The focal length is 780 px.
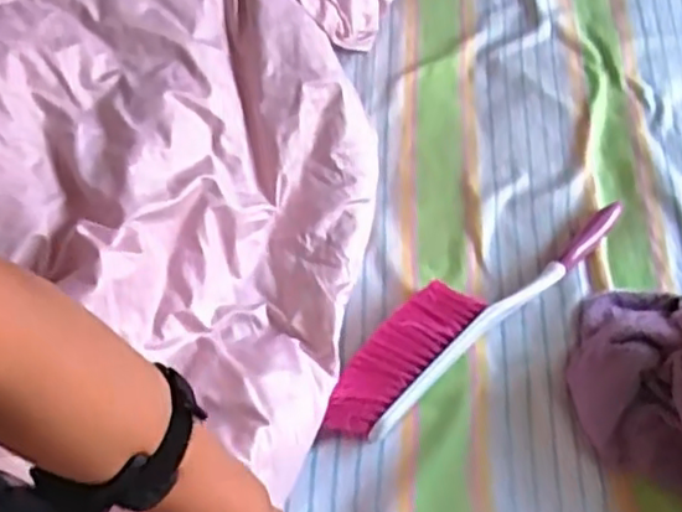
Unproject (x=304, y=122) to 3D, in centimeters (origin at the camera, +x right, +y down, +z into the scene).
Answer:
(-3.2, -11.9, 70.3)

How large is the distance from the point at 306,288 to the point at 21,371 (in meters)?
0.363

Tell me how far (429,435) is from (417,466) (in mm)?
30

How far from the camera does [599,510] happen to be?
0.660m

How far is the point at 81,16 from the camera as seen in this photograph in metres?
0.665

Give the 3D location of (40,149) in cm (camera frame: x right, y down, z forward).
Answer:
(-23.1, -8.2, 62.2)

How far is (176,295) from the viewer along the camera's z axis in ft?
2.100

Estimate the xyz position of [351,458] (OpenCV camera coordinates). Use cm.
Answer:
(1.0, 18.1, 69.8)

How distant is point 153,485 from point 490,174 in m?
0.570

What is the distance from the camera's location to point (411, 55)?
3.188ft

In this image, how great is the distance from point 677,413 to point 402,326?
0.837 ft

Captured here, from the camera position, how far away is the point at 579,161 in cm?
87.7

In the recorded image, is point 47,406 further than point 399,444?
No

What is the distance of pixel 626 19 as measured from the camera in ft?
3.262

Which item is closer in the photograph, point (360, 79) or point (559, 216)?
point (559, 216)

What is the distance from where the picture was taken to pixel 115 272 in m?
0.585

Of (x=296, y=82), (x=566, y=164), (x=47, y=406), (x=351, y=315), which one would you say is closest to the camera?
(x=47, y=406)

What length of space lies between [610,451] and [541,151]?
36.5 cm

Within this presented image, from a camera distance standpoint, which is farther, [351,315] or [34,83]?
[351,315]

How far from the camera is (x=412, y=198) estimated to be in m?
0.856

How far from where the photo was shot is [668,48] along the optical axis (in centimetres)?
96.9

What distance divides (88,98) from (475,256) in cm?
39.3

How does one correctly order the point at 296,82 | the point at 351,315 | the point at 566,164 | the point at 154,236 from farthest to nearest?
the point at 566,164
the point at 351,315
the point at 296,82
the point at 154,236
